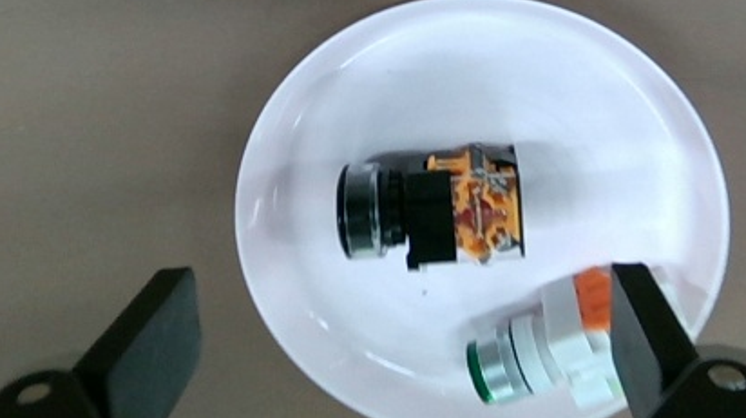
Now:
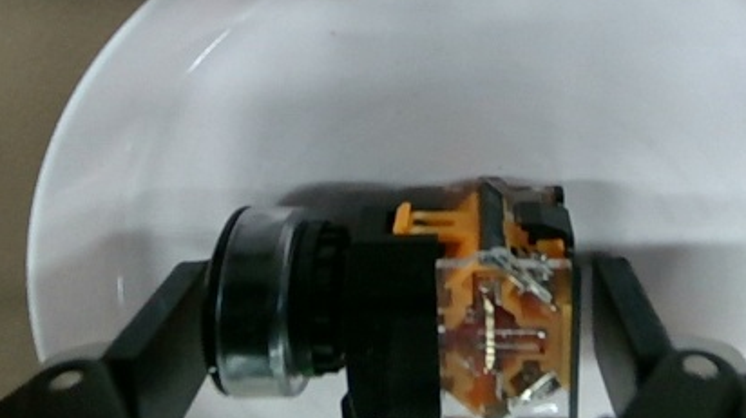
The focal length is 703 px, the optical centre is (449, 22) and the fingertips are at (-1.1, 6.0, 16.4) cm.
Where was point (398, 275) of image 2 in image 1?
[431, 187]
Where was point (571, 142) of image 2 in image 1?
[517, 120]
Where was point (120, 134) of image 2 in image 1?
[279, 131]
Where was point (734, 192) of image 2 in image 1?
[603, 143]
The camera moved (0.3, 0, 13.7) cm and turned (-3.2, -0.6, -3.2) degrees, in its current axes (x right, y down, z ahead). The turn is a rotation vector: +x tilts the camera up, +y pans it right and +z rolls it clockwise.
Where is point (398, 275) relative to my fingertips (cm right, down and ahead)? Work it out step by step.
Same point in image 1: (431, 187)
Lens distortion: small
Without the rotation = (431, 187) rotated by (3.2, 0.6, 3.2) degrees = (431, 145)
Disparity in y = 145 - 275 = -130 px
Pixels from centre = 145 - 22 = 123 px
Depth = (focal length × move down - pixels from centre × move ahead) / disparity = (703 × 0 - 123 × 13.7) / (-130) = (0 - 1685.1) / (-130) = -1685.1 / (-130) = 13.0 cm
Right of the camera = (x - centre x) × depth / focal length = (398 - 449) × 13.0 / 703 = -0.9 cm
Down from the camera = (y - centre y) × depth / focal length = (275 - 22) × 13.0 / 703 = 4.7 cm
From the fingertips = (right, down, depth) - fingertips = (-0.9, 4.7, 13.0) - (-1.1, 6.0, 16.4) = (0.2, -1.3, -3.4) cm
Between the fingers? maybe
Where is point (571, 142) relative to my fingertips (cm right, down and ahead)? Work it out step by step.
Same point in image 1: (517, 120)
Lens distortion: small
Without the rotation = (517, 120) rotated by (3.2, 0.6, 3.2) degrees = (520, 84)
Disparity in y = 84 - 142 = -58 px
Pixels from centre = 84 - 22 = 62 px
Depth = (focal length × move down - pixels from centre × move ahead) / disparity = (703 × 0 - 62 × 13.7) / (-58) = (0 - 849.4) / (-58) = -849.4 / (-58) = 14.6 cm
Right of the camera = (x - centre x) × depth / focal length = (571 - 449) × 14.6 / 703 = 2.5 cm
Down from the camera = (y - centre y) × depth / focal length = (142 - 22) × 14.6 / 703 = 2.5 cm
From the fingertips = (right, down, depth) - fingertips = (2.5, 2.5, 14.6) - (-1.1, 6.0, 16.4) = (3.6, -3.5, -1.8) cm
Between the fingers? no
